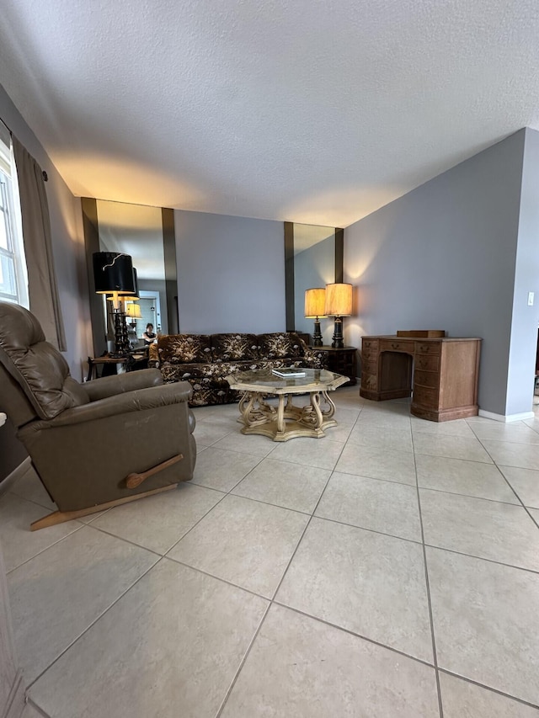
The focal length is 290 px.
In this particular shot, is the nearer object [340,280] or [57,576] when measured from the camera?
[57,576]

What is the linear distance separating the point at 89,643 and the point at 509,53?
10.9ft

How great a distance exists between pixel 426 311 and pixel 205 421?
8.98 feet

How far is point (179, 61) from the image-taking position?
169 centimetres

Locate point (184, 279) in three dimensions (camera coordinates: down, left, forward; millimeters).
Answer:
(-1110, 1186, 3977)

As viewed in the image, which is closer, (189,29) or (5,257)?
(189,29)

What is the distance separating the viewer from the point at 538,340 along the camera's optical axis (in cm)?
309

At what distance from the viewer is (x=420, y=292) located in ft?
11.0

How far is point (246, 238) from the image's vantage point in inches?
167

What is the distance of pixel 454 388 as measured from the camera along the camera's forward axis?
2707 millimetres

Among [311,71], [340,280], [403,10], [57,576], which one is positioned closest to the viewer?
[57,576]

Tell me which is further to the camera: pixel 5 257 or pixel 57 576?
pixel 5 257

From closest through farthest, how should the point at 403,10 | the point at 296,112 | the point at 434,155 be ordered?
the point at 403,10 → the point at 296,112 → the point at 434,155

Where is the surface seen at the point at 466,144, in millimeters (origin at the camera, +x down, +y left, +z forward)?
(-1888, -1736, 2520)

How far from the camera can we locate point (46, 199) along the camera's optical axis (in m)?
2.33

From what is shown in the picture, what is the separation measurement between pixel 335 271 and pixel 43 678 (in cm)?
486

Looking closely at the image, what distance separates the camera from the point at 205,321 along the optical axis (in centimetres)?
414

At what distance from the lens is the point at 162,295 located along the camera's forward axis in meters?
3.95

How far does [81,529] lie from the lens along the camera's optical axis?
4.32ft

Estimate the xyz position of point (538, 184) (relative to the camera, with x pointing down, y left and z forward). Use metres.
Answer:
(-1.47, -2.27, 2.42)

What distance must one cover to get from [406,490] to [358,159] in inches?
113

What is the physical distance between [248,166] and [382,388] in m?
2.82

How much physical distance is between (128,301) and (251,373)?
7.34 feet
